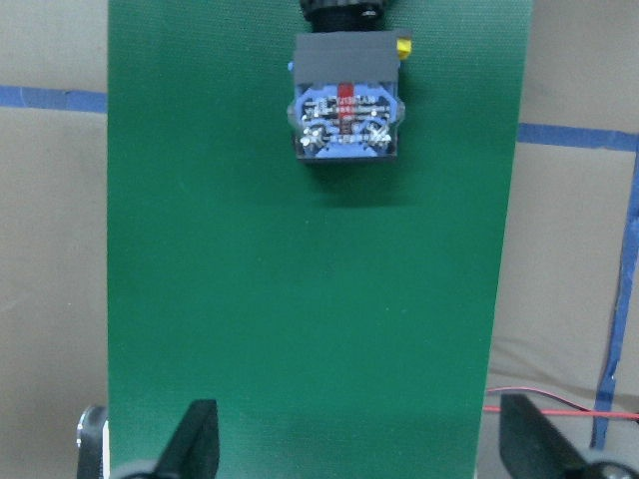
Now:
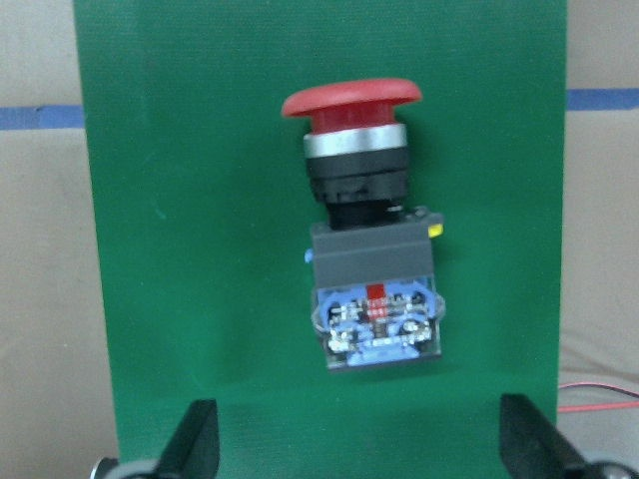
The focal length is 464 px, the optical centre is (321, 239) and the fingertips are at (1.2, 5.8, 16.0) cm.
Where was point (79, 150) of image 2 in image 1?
[100, 132]
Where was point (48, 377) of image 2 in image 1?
[51, 331]
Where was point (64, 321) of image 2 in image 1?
[70, 283]
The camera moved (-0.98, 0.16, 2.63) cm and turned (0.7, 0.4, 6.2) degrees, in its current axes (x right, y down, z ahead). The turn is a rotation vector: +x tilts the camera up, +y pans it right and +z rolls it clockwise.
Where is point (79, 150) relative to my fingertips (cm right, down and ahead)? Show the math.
In image 1: (100, 132)
Lens distortion: small, but there's too little parallax to triangulate reliably
Estimated depth ≈ 21.1 cm
Right of the camera = (x − centre x) × depth / focal length = (79 − 321) × 21.1 / 464 = -11.0 cm
Down from the camera = (y − centre y) × depth / focal length = (150 − 239) × 21.1 / 464 = -4.0 cm
Offset = (right, down, depth) − fingertips = (-11.0, -4.0, 21.1) − (1.2, 5.8, 16.0) = (-12.2, -9.8, 5.1) cm
Would closing now pinch that exact spot? no
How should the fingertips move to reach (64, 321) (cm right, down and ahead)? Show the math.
In image 1: (70, 283)
Lens distortion: small
Corrected for the turn = (70, 283) rotated by (-0.7, -0.4, -6.2) degrees = (72, 316)
Parallax in x = 72 − 64 = 8 px, too small to triangulate
Estimated depth ≈ 22.1 cm
Right of the camera = (x − centre x) × depth / focal length = (64 − 321) × 22.1 / 464 = -12.2 cm
Down from the camera = (y − centre y) × depth / focal length = (321 − 239) × 22.1 / 464 = 3.9 cm
Offset = (right, down, depth) − fingertips = (-12.2, 3.9, 22.1) − (1.2, 5.8, 16.0) = (-13.4, -1.9, 6.1) cm
Would closing now pinch that exact spot? no
